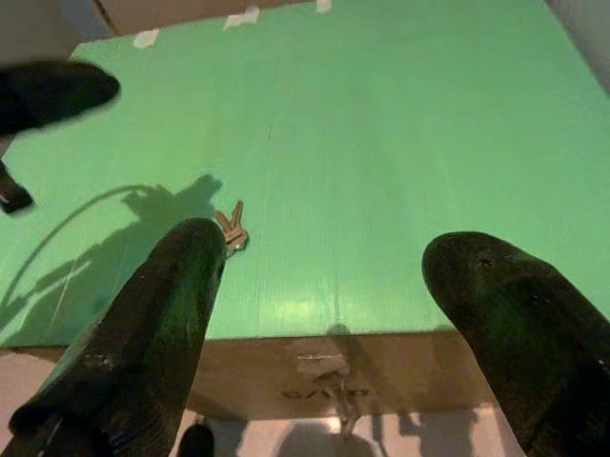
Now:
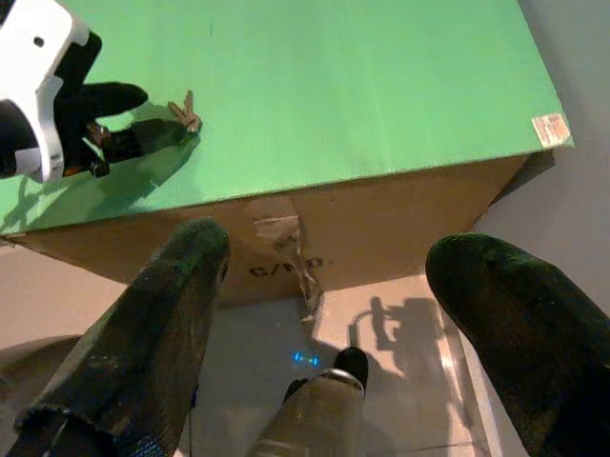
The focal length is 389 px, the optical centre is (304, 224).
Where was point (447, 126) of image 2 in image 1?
hidden
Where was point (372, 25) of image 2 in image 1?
[450, 145]
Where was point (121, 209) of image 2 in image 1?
hidden
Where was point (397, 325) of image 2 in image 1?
out of view
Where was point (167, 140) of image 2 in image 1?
hidden
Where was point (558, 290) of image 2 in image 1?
on the gripper
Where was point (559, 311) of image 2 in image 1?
on the gripper
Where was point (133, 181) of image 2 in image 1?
hidden
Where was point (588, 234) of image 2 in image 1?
out of view
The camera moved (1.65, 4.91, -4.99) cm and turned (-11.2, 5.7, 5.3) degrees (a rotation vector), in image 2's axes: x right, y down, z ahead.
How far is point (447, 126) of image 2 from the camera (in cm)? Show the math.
Match in image 1: hidden, so can't triangulate
Depth by eye ≈ 32.1 cm
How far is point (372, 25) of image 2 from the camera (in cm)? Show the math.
Match in image 1: (450, 145)
Lens distortion: small
Corrected for the turn = (450, 145) rotated by (11.2, -5.7, -5.3) degrees = (403, 53)
Shift in x = 403 − 372 = 31 px
Pixels from centre = 403 − 304 = 99 px
Depth = (focal length × move right − pixels from centre × move ahead) / shift = (389 × 1.65 − 99 × (-4.99)) / 31 = (641.85 − (-494.01)) / 31 = 1135.86 / 31 = 36.6 cm
